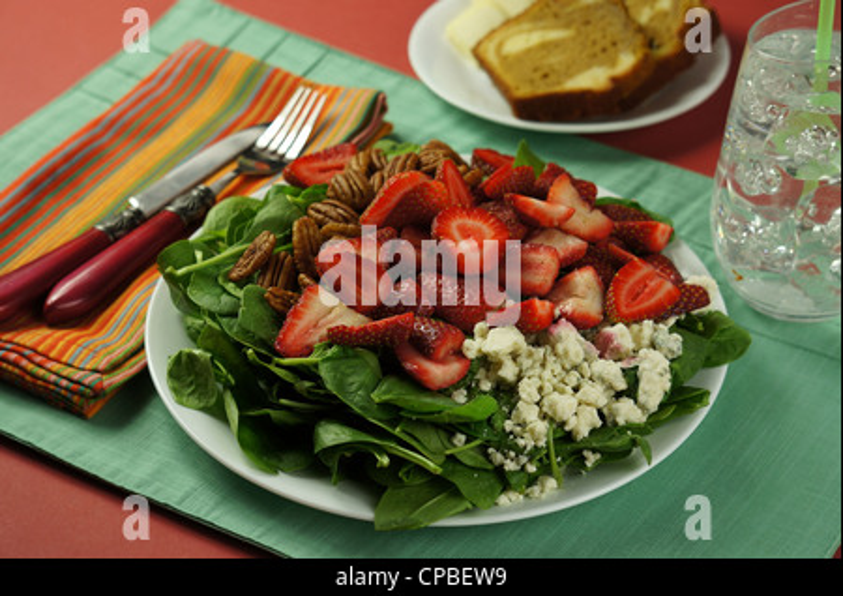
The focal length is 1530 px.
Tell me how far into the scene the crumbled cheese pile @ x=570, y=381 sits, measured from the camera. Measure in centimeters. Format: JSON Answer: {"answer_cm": 67.7}
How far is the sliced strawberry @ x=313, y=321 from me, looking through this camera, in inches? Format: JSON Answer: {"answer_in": 27.3}
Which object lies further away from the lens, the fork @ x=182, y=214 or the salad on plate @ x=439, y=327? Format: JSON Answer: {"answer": "fork"}
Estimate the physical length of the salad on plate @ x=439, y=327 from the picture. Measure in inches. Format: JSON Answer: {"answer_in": 10.3}
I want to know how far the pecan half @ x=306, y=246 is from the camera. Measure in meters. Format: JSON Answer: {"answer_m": 0.728}
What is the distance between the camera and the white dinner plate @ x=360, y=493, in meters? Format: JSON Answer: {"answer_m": 0.667}
